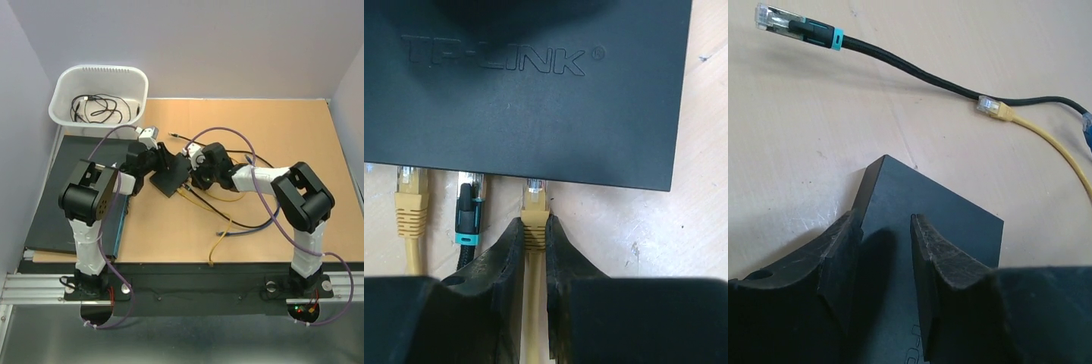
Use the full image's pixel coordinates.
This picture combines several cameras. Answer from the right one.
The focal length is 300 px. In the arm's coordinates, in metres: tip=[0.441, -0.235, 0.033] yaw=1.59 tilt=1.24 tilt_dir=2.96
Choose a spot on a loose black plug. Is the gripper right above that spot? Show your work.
Loose black plug: pixel (782, 21)
Where the gripper would land: (882, 219)
Offset right in the picture ~ -0.060 m
Offset up in the picture ~ 0.093 m
Picture right, in the arm's axes = (cos(yaw), sin(yaw)) = (cos(1.59), sin(1.59)) = (-0.019, 1.000)
Picture up, in the arm's axes = (-sin(yaw), cos(yaw)) = (-1.000, -0.019)
Move = offset right * picture right + offset up * picture up = -0.060 * (-0.019, 1.000) + 0.093 * (-1.000, -0.019) = (-0.092, -0.062) m
Target = tip + move = (0.441, -0.235) + (-0.092, -0.062) = (0.349, -0.297) m
Distance to move = sqrt((-0.092)**2 + (-0.062)**2) = 0.111 m
Lined up (within 0.02 m)? 0.111 >= 0.02, so no
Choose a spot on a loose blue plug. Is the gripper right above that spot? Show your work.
Loose blue plug: pixel (1090, 126)
Where the gripper would land: (882, 219)
Offset right in the picture ~ 0.243 m
Offset up in the picture ~ 0.121 m
Picture right, in the arm's axes = (cos(yaw), sin(yaw)) = (cos(1.59), sin(1.59)) = (-0.019, 1.000)
Picture up, in the arm's axes = (-sin(yaw), cos(yaw)) = (-1.000, -0.019)
Move = offset right * picture right + offset up * picture up = 0.243 * (-0.019, 1.000) + 0.121 * (-1.000, -0.019) = (-0.126, 0.241) m
Target = tip + move = (0.441, -0.235) + (-0.126, 0.241) = (0.315, 0.006) m
Distance to move = sqrt((-0.126)**2 + 0.241**2) = 0.272 m
Lined up (within 0.02 m)? 0.272 >= 0.02, so no
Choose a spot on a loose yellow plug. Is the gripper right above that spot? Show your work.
Loose yellow plug: pixel (992, 109)
Where the gripper would land: (882, 219)
Offset right in the picture ~ 0.110 m
Offset up in the picture ~ 0.107 m
Picture right, in the arm's axes = (cos(yaw), sin(yaw)) = (cos(1.59), sin(1.59)) = (-0.019, 1.000)
Picture up, in the arm's axes = (-sin(yaw), cos(yaw)) = (-1.000, -0.019)
Move = offset right * picture right + offset up * picture up = 0.110 * (-0.019, 1.000) + 0.107 * (-1.000, -0.019) = (-0.109, 0.108) m
Target = tip + move = (0.441, -0.235) + (-0.109, 0.108) = (0.332, -0.127) m
Distance to move = sqrt((-0.109)**2 + 0.108**2) = 0.153 m
Lined up (within 0.02 m)? 0.153 >= 0.02, so no
